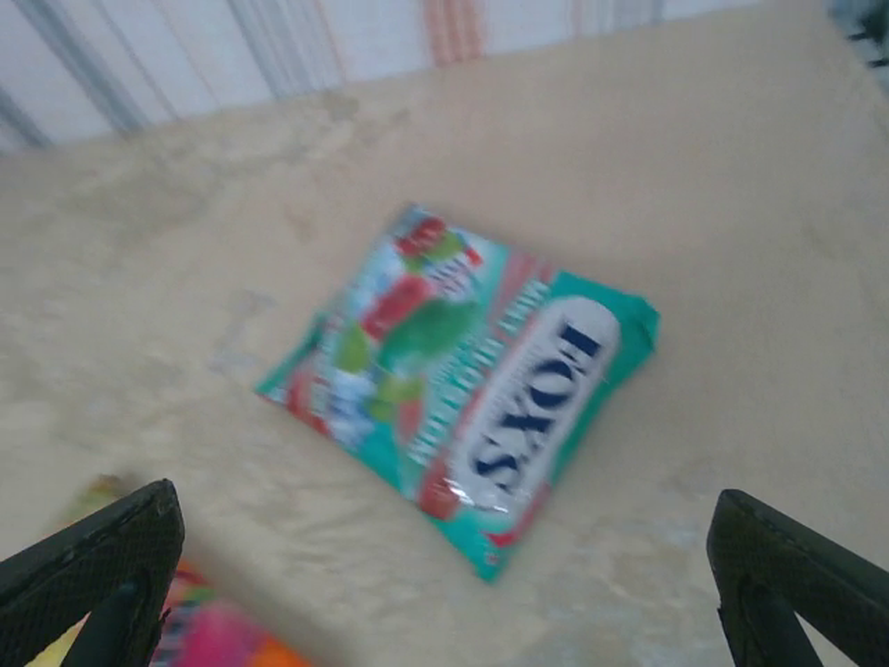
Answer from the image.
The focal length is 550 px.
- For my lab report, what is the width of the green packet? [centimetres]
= 13.1
